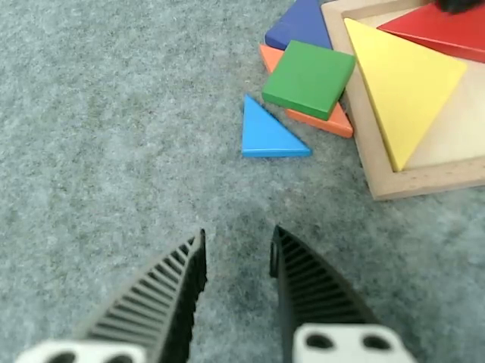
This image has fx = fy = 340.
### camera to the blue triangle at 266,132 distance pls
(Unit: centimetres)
~16.3 cm.

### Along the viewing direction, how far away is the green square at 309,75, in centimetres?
~16.3 cm.

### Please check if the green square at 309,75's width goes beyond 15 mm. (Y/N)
Y.

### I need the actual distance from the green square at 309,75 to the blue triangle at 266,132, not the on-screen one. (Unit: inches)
~1.3 in.

